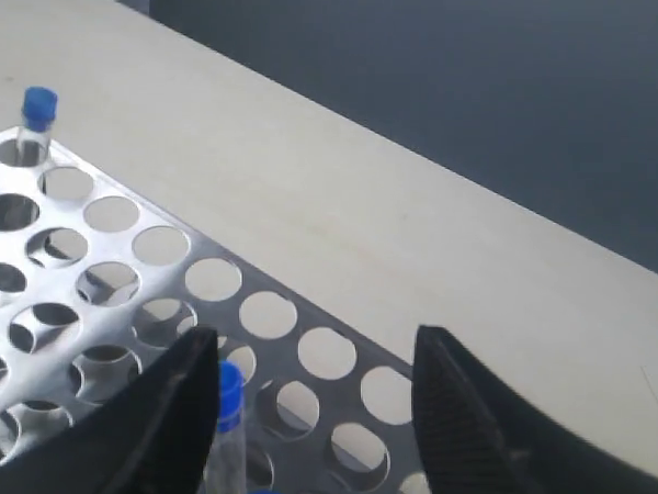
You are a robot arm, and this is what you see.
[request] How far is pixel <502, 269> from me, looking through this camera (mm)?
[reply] 403
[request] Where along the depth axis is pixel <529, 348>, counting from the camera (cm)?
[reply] 34.9
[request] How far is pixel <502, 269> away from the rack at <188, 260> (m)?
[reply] 0.265
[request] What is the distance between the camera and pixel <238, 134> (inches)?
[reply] 17.8
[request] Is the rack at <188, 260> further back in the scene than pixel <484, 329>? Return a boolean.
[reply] False
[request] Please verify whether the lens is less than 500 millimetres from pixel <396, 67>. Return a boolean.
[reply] False
